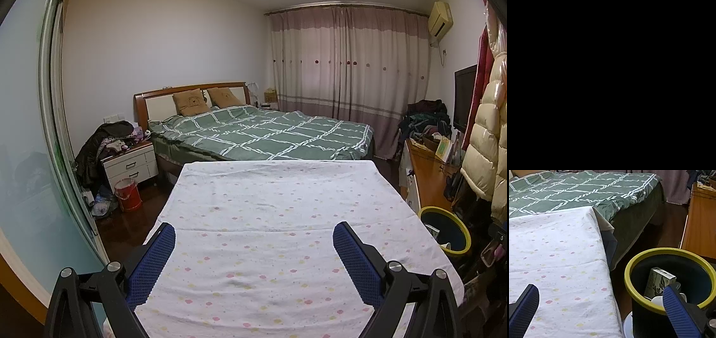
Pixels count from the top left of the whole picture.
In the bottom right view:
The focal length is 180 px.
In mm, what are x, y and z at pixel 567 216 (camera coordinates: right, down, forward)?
(-148, -123, 563)

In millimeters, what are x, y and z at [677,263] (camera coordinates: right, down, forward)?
(190, 31, 499)

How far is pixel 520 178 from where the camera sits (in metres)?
2.132

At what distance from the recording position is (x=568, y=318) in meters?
0.262

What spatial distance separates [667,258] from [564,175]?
2.410 m

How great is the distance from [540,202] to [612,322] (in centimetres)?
137.3

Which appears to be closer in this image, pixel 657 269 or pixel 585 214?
pixel 657 269

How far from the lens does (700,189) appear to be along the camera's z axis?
1.553 metres

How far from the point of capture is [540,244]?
450 mm

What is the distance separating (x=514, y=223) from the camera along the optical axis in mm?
550

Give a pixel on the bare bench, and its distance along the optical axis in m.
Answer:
(515, 253), 0.415 m

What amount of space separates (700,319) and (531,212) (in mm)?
1312

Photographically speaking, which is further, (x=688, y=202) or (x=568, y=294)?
(x=688, y=202)

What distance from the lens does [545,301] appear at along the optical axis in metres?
0.290

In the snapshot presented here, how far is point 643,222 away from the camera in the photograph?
1640 mm

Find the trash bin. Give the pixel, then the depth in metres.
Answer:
(672, 279), 0.458 metres

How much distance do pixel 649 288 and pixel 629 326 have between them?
161mm

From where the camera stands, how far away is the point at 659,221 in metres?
2.368
